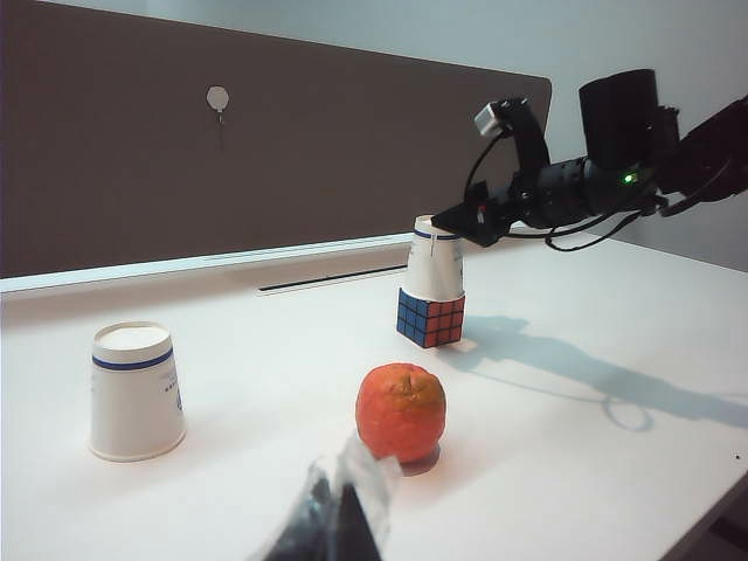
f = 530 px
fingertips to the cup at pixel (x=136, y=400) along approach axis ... 219 mm
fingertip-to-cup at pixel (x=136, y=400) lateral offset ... 166 mm to the left
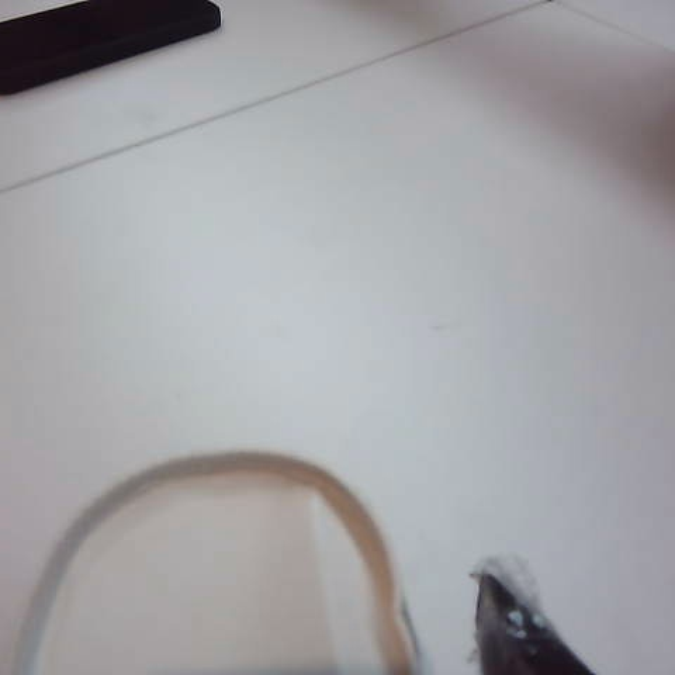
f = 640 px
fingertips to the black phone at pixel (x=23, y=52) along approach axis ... 374 mm
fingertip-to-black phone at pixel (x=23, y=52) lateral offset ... 167 mm to the left
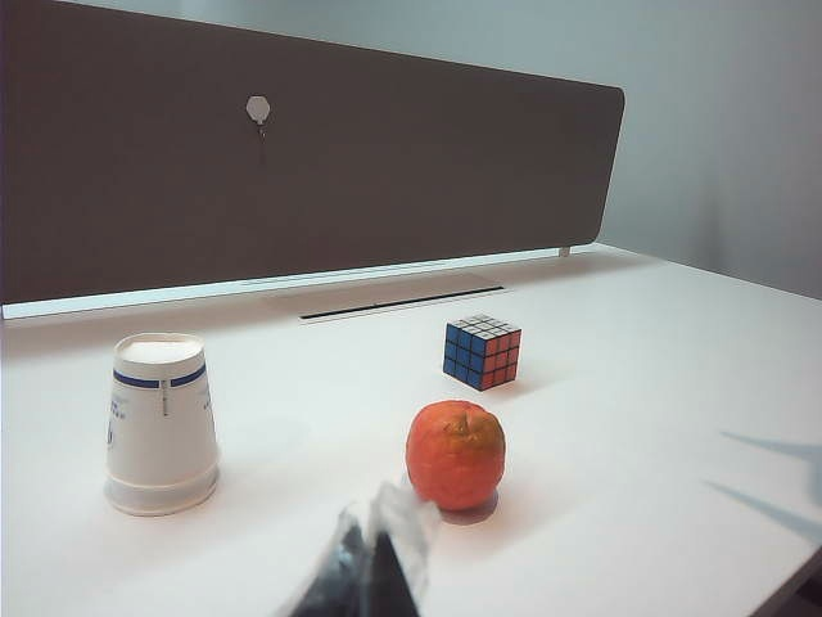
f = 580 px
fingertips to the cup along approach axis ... 219 mm
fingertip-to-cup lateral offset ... 159 mm to the left
